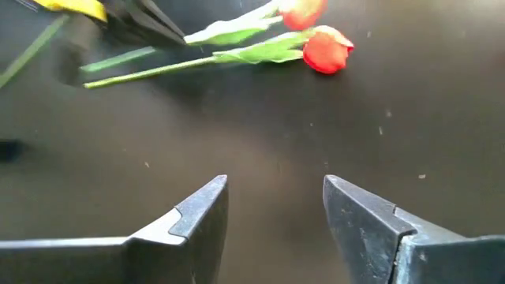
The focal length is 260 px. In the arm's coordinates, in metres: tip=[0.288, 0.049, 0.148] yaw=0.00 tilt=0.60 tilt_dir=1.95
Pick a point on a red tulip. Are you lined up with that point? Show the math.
Red tulip: pixel (328, 47)
Spot straight below the gripper: (306, 189)
Error right in the image: about 0.028 m
Error up in the image: about 0.148 m
Image right, in the arm's axes = (cos(yaw), sin(yaw)) = (cos(0.00), sin(0.00)) = (1.000, 0.000)
Image up, in the arm's axes = (-sin(yaw), cos(yaw)) = (0.000, 1.000)
Move = error right * image right + error up * image up = 0.028 * (1.000, 0.000) + 0.148 * (0.000, 1.000) = (0.028, 0.148) m
Target = tip + move = (0.288, 0.049) + (0.028, 0.148) = (0.316, 0.197) m
Length of the move = sqrt(0.028^2 + 0.148^2) = 0.151 m
Lined up (within 0.02 m)? 0.151 >= 0.02, so no
